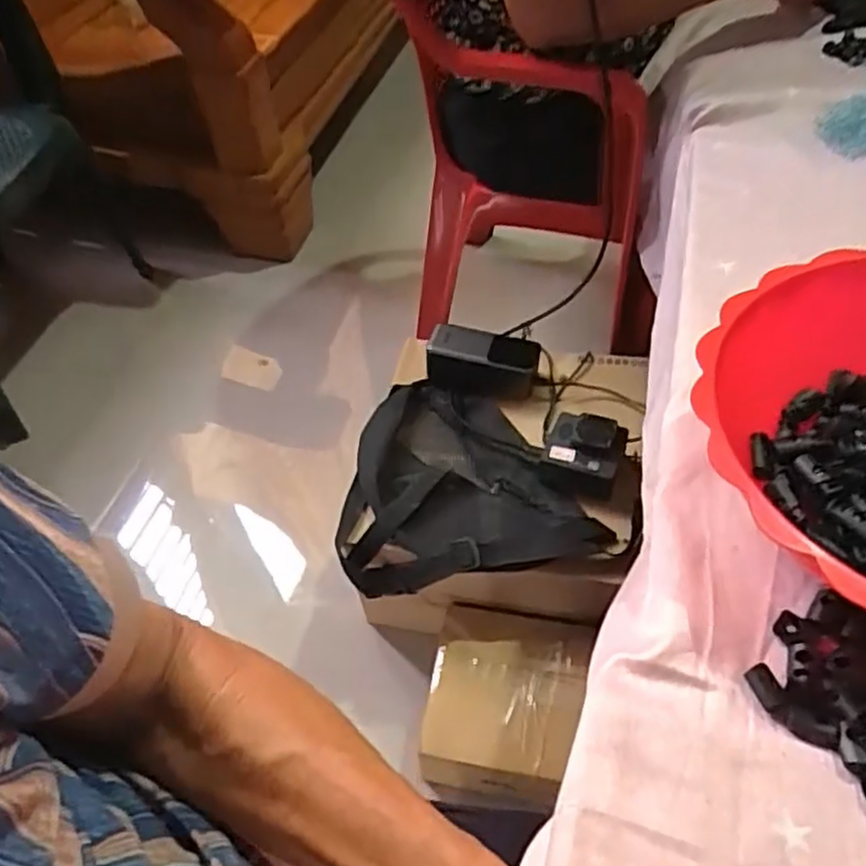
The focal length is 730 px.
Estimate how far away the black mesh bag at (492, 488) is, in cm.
80.5
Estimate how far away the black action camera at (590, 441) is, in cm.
77.7
